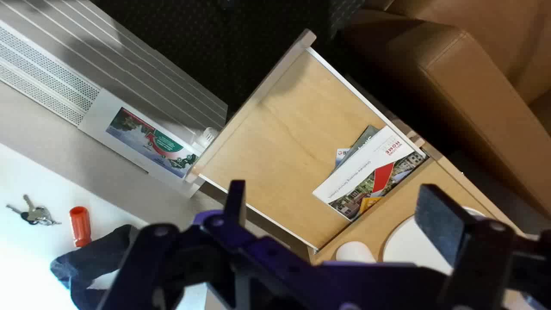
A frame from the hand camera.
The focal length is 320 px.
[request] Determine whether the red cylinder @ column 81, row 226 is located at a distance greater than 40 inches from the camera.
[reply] no
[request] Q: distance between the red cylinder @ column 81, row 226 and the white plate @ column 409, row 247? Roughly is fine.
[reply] 28 inches
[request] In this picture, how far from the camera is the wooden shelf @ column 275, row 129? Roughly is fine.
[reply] 26 inches
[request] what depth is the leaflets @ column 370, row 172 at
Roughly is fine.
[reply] 28 inches
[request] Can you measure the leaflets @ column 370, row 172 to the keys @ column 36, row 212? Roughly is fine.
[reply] 27 inches
